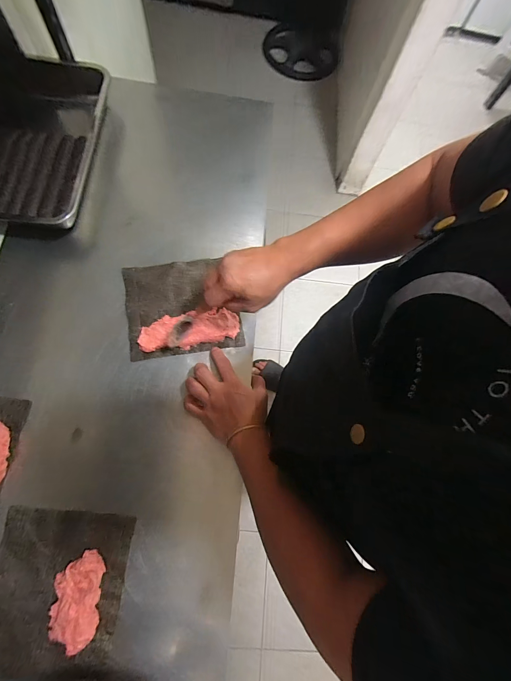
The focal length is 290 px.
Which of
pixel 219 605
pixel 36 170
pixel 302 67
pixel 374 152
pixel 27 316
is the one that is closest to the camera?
pixel 219 605

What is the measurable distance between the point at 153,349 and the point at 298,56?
7.776ft

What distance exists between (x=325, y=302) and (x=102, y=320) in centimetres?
106.5

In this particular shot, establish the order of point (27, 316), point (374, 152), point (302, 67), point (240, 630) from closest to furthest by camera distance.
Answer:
point (27, 316) < point (240, 630) < point (374, 152) < point (302, 67)

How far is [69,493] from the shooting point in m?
0.410

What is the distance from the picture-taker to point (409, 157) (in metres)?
2.190

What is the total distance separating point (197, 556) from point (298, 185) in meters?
1.755

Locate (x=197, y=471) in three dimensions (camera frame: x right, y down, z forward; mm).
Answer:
(-94, 212, 438)

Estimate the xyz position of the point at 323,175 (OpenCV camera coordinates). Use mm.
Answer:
(369, -886, 1692)

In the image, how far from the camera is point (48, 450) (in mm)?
429

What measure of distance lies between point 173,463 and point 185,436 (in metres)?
0.044

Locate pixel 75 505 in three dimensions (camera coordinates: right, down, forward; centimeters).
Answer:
(-27.3, 25.2, 40.8)

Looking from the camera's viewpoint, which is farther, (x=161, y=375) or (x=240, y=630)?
(x=240, y=630)

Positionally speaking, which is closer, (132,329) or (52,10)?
(132,329)

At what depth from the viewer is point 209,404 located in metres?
0.440

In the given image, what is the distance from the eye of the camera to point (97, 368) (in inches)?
19.12

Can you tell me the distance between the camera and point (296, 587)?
282 mm

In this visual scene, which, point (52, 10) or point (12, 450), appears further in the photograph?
point (52, 10)

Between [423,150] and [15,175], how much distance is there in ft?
8.191

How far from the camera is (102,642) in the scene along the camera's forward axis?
1.159 ft

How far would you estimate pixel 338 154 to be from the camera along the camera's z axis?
1.723 meters

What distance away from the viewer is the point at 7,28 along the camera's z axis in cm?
59.1

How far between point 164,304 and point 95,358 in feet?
0.496
